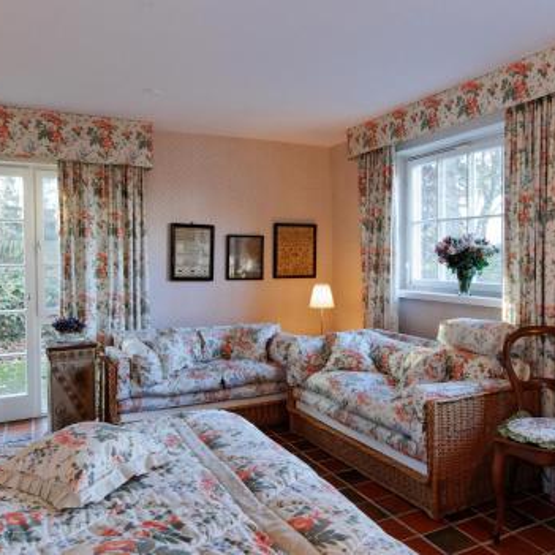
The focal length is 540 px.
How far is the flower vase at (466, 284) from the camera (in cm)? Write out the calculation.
Opposite edges: (466, 269), (465, 296)
Real span ~ 19.8 cm
Span in pixels = sqrt((466 - 465)**2 + (296 - 269)**2) = 27 px
Depth = focal length * real span / span in pixels = 540 * 19.8 / 27 = 396.0 cm
